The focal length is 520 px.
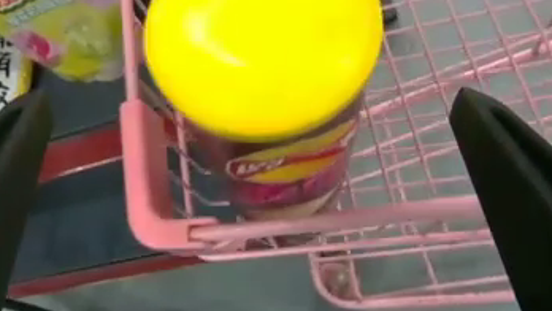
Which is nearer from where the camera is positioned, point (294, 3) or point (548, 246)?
point (548, 246)

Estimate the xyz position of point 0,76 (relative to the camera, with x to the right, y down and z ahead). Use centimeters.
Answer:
(-30.5, -8.6, 54.0)

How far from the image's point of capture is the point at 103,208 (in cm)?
94.5

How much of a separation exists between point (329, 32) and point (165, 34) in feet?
0.15

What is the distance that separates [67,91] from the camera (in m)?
0.54

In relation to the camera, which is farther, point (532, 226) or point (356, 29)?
point (356, 29)

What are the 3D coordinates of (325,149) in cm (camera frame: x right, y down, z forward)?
(1.6, -0.2, 18.2)

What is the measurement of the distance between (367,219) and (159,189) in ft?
0.32

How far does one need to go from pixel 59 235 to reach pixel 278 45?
93.0 cm

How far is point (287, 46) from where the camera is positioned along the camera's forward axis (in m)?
0.14

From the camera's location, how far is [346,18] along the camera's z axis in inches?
5.63

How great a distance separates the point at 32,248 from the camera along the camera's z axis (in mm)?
963

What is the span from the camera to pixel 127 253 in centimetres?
91.8

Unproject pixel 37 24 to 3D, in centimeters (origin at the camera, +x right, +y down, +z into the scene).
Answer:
(-22.5, -12.3, 46.1)

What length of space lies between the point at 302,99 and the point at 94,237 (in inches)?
34.75

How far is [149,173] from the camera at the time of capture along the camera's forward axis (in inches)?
9.62

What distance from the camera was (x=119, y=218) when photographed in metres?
0.94

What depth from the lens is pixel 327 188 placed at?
0.23 metres

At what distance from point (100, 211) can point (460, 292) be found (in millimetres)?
620

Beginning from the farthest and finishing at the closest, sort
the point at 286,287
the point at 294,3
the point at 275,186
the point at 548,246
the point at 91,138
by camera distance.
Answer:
1. the point at 286,287
2. the point at 91,138
3. the point at 275,186
4. the point at 294,3
5. the point at 548,246

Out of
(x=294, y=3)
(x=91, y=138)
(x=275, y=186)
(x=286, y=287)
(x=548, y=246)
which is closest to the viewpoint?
(x=548, y=246)

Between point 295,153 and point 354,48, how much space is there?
0.137 ft

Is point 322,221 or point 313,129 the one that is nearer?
point 313,129
